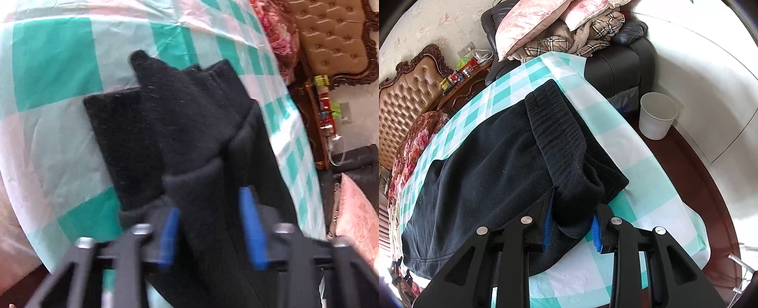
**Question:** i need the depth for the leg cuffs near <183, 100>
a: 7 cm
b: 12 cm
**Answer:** b

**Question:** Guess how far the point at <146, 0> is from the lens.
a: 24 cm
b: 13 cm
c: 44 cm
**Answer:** b

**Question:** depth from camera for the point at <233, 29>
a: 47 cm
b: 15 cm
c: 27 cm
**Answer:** c

